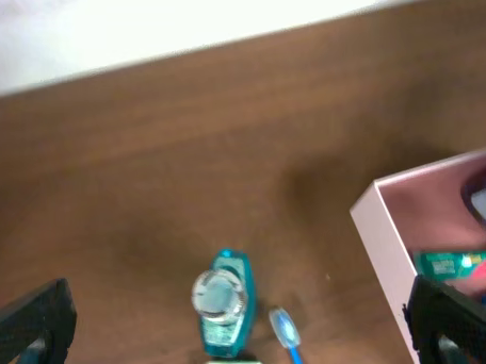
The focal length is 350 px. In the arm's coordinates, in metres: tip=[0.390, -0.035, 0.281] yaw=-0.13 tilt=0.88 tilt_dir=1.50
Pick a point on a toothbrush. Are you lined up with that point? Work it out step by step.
Toothbrush: pixel (279, 317)
Going straight down, the gripper lands at: (259, 319)
Gap right in the image ≈ 0.021 m
Gap up in the image ≈ 0.002 m
Image right, in the arm's axes = (cos(yaw), sin(yaw)) = (cos(-0.13), sin(-0.13)) = (0.992, -0.130)
Image up, in the arm's axes = (-sin(yaw), cos(yaw)) = (0.130, 0.992)
Move = gap right × image right + gap up × image up = 0.021 × (0.992, -0.130) + 0.002 × (0.130, 0.992) = (0.021, -0.001) m
Goal = tip + move = (0.390, -0.035) + (0.021, -0.001) = (0.411, -0.036) m
Length of the move = √(0.021² + (-0.001)²) = 0.021 m
Lined up (within 0.02 m)? 0.021 ≥ 0.02, so no
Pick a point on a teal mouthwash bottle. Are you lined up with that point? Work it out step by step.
Teal mouthwash bottle: pixel (223, 296)
Going straight down, the gripper lands at: (259, 319)
Gap right in the image ≈ -0.018 m
Gap up in the image ≈ 0.010 m
Image right, in the arm's axes = (cos(yaw), sin(yaw)) = (cos(-0.13), sin(-0.13)) = (0.992, -0.130)
Image up, in the arm's axes = (-sin(yaw), cos(yaw)) = (0.130, 0.992)
Move = gap right × image right + gap up × image up = -0.018 × (0.992, -0.130) + 0.010 × (0.130, 0.992) = (-0.017, 0.012) m
Goal = tip + move = (0.390, -0.035) + (-0.017, 0.012) = (0.373, -0.023) m
Length of the move = √((-0.017)² + 0.012²) = 0.021 m
Lined up (within 0.02 m)? 0.021 ≥ 0.02, so no
